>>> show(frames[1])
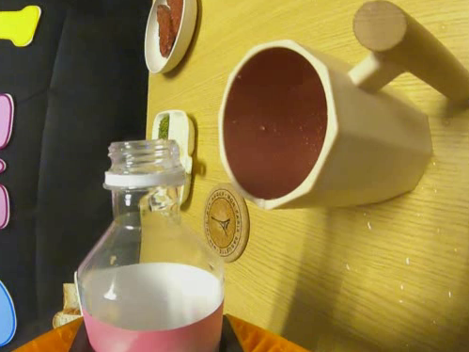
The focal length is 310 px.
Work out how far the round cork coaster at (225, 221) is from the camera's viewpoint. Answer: 36.2 cm.
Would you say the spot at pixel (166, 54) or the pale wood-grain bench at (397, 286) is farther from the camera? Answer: The spot at pixel (166, 54).
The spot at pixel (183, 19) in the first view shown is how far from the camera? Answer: 44.1 cm.
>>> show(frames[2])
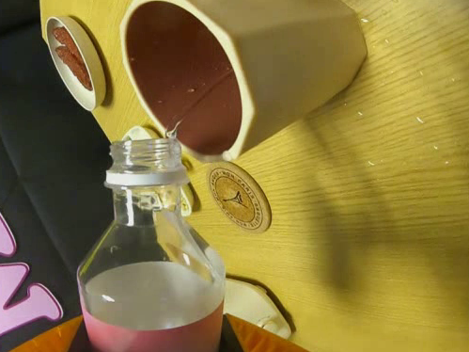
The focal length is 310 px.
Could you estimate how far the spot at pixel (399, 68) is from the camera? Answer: 15.1 cm.
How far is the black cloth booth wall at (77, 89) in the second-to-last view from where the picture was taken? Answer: 66.3 cm.
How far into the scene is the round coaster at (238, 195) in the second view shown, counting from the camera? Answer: 35.5 cm.
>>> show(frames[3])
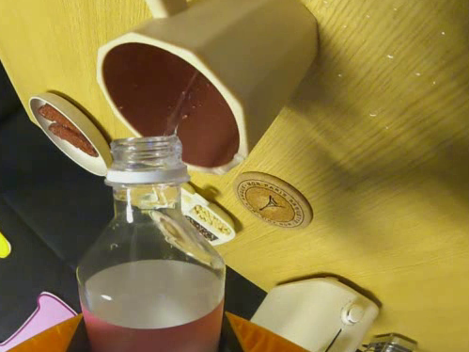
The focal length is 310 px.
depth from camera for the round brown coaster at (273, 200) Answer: 35.8 cm.
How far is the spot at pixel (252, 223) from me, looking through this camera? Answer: 43.0 cm.
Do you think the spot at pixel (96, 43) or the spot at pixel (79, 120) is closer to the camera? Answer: The spot at pixel (96, 43).
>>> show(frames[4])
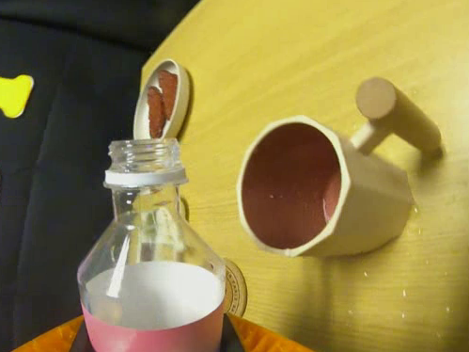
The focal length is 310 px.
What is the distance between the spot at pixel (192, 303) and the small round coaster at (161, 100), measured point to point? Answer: 58.9 cm.
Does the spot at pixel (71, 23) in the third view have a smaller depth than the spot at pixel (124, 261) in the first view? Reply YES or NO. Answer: NO.
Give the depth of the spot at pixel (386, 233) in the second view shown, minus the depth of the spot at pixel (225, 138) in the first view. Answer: 7.6 cm.
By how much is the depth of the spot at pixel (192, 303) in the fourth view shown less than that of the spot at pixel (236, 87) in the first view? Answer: 4.3 cm.
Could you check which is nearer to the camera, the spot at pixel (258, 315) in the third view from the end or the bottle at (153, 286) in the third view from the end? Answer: The bottle at (153, 286) in the third view from the end.
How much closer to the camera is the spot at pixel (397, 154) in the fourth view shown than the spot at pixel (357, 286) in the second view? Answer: 4.6 cm.
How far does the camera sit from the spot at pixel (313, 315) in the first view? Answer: 23.5 cm.
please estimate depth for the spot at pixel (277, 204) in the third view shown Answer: 36.0 cm.
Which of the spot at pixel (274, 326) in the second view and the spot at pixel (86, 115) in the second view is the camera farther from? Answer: The spot at pixel (86, 115) in the second view.
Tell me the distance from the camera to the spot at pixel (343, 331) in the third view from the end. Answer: 33.1 cm.
